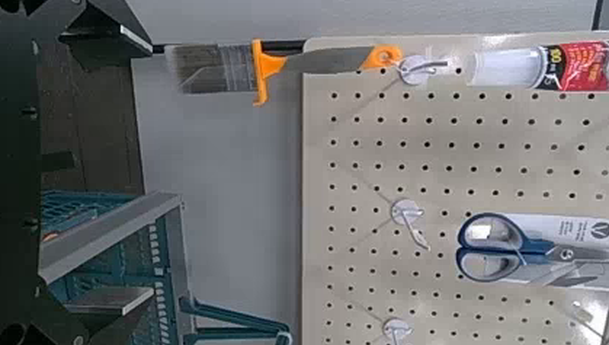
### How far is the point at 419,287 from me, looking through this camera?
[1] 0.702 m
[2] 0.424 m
2

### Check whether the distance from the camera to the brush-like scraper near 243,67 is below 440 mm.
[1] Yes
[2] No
1

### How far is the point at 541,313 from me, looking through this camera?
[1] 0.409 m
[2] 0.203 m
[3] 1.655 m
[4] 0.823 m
1

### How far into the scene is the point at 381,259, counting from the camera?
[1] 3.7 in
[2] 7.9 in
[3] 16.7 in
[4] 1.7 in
3

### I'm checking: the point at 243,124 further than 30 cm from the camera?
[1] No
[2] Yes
2

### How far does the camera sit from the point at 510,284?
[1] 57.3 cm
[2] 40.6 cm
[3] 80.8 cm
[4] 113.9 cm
2

